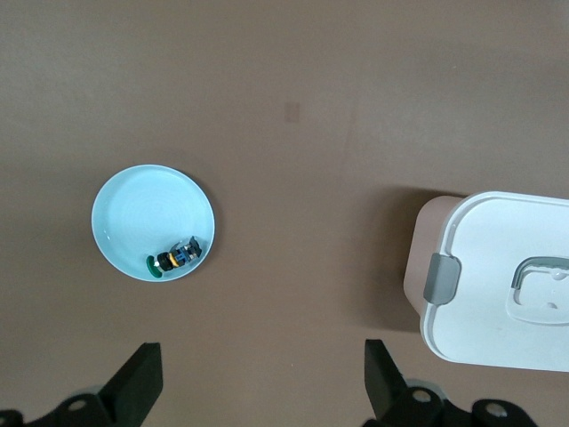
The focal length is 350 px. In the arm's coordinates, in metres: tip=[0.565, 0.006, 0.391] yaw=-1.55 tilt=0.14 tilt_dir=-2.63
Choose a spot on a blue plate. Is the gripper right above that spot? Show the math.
Blue plate: pixel (148, 208)
Spot straight below the gripper: (263, 204)
Offset right in the picture ≈ -0.180 m
Offset up in the picture ≈ -0.001 m
Picture right, in the arm's axes = (cos(yaw), sin(yaw)) = (cos(-1.55), sin(-1.55)) = (0.021, -1.000)
Picture up, in the arm's axes = (-sin(yaw), cos(yaw)) = (1.000, 0.021)
Move = offset right × picture right + offset up × picture up = -0.180 × (0.021, -1.000) + (-0.001) × (1.000, 0.021) = (-0.005, 0.180) m
Goal = tip + move = (0.565, 0.006) + (-0.005, 0.180) = (0.560, 0.186) m
Distance to move = √((-0.005)² + 0.180²) = 0.180 m
Lined up (within 0.02 m)? 0.180 ≥ 0.02, so no
